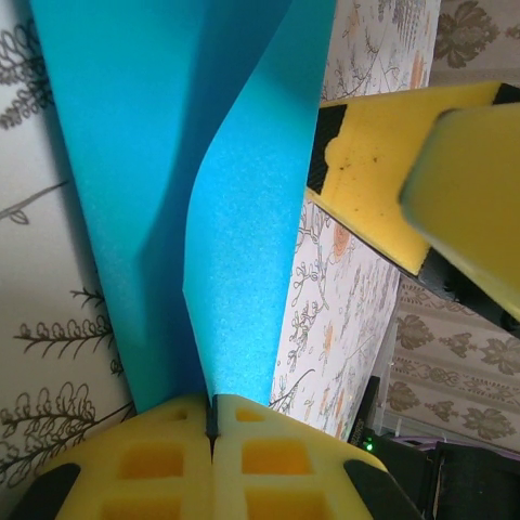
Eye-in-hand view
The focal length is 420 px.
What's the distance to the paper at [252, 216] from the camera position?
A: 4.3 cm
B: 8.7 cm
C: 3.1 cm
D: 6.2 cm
B
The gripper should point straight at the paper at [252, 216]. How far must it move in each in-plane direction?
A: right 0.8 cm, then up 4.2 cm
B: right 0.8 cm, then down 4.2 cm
A
